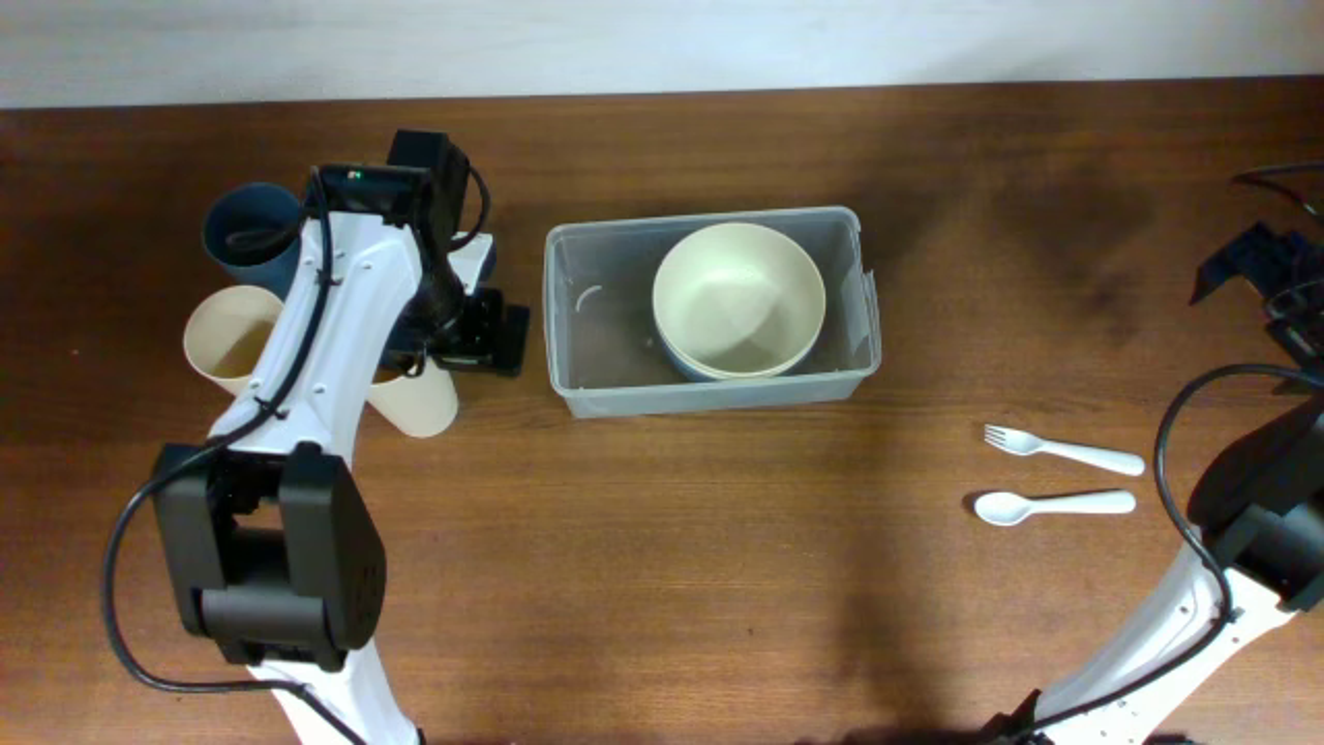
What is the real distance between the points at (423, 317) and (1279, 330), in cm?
66.9
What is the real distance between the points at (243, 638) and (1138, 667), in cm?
55.6
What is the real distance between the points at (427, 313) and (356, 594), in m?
0.260
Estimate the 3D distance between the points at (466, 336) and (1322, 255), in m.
0.653
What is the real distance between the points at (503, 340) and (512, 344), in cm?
0.8
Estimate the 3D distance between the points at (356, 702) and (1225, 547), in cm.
53.6
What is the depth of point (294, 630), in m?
0.492
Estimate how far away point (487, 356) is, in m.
0.753
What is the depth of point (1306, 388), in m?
0.758
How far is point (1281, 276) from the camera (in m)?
0.745
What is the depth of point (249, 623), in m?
0.492
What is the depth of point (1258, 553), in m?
0.569
